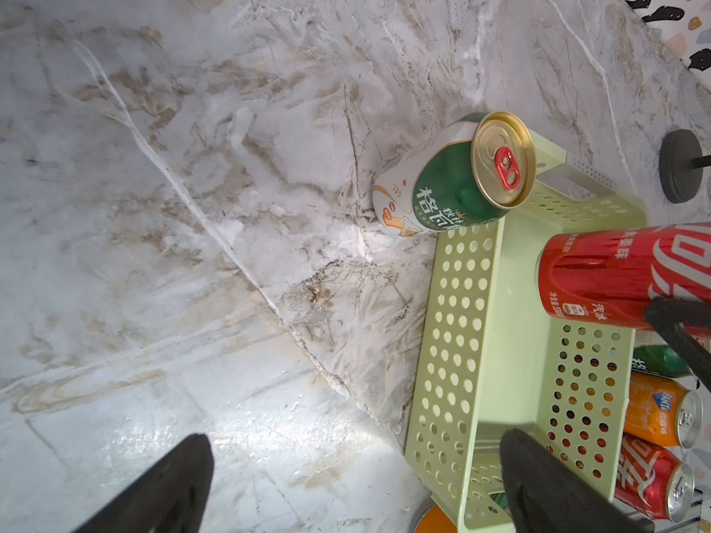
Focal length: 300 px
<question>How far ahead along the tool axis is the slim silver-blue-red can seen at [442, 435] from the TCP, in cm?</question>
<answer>No slim silver-blue-red can visible</answer>
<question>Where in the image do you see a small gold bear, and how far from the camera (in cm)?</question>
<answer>Not in frame</answer>
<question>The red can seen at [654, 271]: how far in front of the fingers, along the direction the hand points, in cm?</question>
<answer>8.9</answer>
